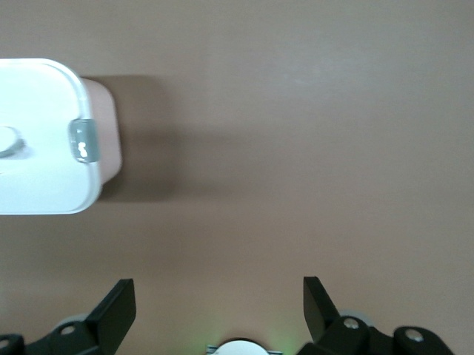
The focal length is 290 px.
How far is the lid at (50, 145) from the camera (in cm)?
45.1
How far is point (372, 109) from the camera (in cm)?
52.6
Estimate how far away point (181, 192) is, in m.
0.602
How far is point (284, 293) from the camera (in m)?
0.650
